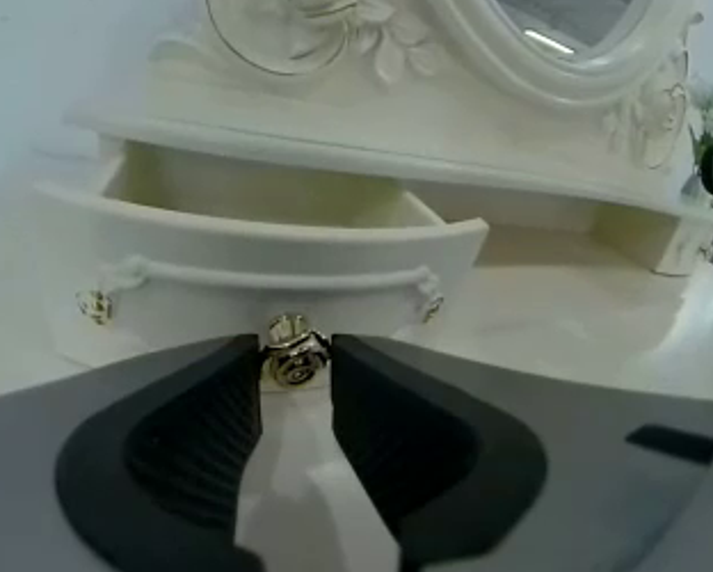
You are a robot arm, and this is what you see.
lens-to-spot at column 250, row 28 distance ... 18.5 centimetres
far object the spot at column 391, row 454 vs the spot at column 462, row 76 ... the spot at column 462, row 76
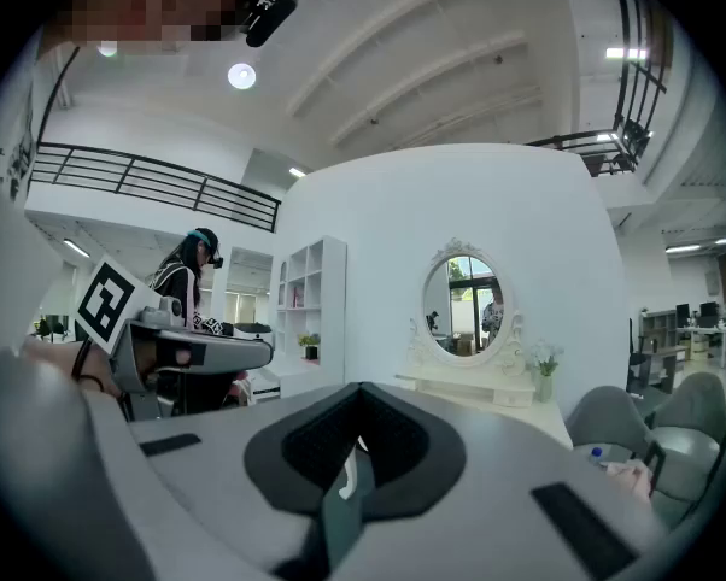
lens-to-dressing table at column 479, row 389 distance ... 75.9 centimetres
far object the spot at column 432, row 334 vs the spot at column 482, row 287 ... the spot at column 432, row 334
